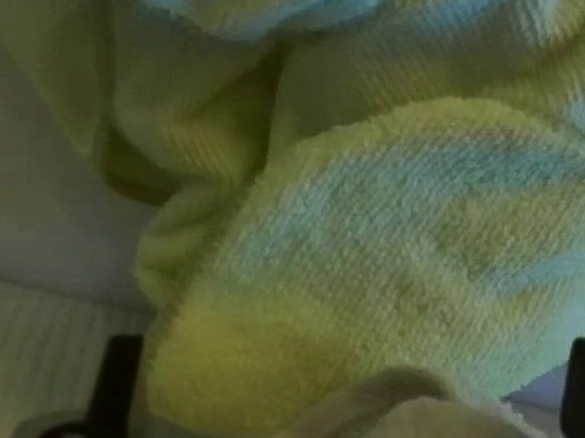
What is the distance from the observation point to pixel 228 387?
203 millimetres

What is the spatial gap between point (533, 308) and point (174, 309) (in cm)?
9.4

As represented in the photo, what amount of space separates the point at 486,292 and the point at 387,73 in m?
0.062

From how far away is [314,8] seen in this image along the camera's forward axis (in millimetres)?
191

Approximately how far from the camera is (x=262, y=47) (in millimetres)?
207

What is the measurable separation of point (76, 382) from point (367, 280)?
3.96 inches

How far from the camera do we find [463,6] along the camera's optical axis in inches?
7.69

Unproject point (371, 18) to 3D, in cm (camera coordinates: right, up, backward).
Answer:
(1.9, 4.9, -19.9)

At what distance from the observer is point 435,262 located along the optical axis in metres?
0.205

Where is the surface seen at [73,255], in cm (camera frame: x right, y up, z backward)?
(-7.8, -1.3, -27.3)

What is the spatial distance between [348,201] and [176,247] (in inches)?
2.32

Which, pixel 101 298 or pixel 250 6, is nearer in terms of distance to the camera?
pixel 250 6

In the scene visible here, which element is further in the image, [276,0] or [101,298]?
[101,298]

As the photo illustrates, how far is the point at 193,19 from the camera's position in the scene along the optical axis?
0.198m

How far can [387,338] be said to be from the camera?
206 mm

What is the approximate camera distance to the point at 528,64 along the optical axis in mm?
200

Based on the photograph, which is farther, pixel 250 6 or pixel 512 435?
pixel 250 6
